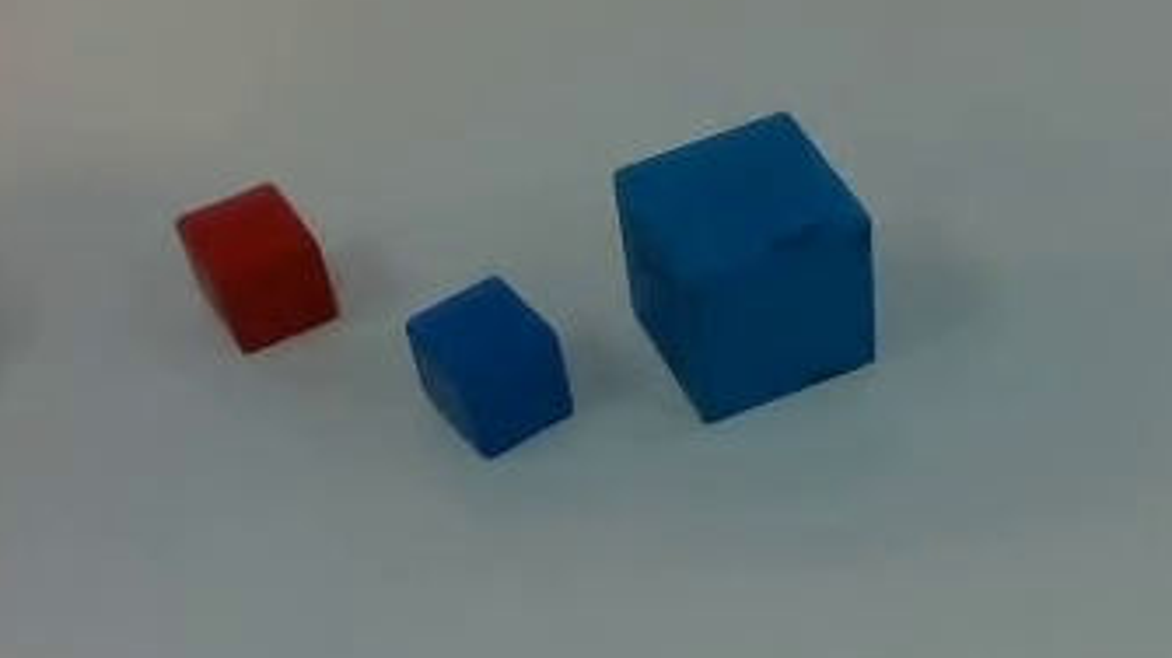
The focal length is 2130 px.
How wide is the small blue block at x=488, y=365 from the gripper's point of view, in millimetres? 38 mm
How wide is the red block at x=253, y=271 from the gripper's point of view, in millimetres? 32 mm
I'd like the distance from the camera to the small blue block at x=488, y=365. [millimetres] 527 mm
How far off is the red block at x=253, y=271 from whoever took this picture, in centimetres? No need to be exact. 56 cm
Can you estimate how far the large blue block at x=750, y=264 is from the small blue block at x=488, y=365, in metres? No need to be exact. 0.07 m
